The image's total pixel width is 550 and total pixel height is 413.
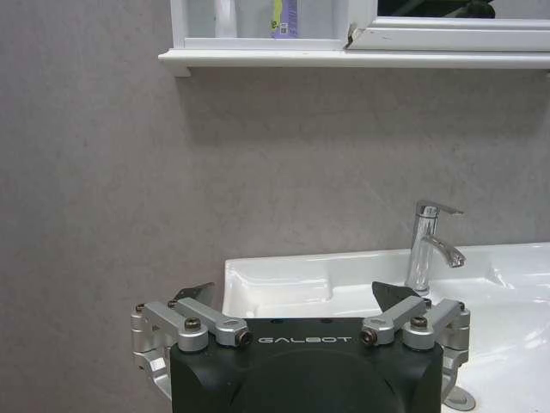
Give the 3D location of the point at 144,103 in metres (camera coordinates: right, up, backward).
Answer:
(-0.247, 0.202, -0.631)

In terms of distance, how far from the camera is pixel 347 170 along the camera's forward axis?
0.698m

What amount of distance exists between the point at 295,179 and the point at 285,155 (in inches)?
2.06

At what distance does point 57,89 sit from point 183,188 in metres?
0.285

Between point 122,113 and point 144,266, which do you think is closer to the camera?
point 122,113

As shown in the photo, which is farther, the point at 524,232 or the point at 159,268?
the point at 524,232

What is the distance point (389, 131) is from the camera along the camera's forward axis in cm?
68.9

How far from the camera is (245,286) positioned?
672mm

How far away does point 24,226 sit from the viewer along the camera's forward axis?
658mm

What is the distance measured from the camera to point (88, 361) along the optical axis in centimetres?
73.5

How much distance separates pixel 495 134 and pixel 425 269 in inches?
12.96

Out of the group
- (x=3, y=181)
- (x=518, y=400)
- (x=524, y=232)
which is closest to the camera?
(x=518, y=400)

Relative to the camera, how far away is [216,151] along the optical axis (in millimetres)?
662

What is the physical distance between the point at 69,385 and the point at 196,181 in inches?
21.26

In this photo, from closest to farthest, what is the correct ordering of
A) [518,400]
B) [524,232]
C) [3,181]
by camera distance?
1. [518,400]
2. [3,181]
3. [524,232]

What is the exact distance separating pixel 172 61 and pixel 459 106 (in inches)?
22.25

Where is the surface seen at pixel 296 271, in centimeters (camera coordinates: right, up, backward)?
(4.2, -12.4, -69.8)

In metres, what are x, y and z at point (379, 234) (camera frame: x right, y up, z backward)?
(0.224, -0.050, -0.737)

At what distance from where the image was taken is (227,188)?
68.0 centimetres

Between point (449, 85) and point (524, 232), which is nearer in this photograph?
point (449, 85)

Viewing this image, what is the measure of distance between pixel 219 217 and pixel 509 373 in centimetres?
62.0

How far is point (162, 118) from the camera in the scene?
639 mm

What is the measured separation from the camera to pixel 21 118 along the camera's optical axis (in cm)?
61.5
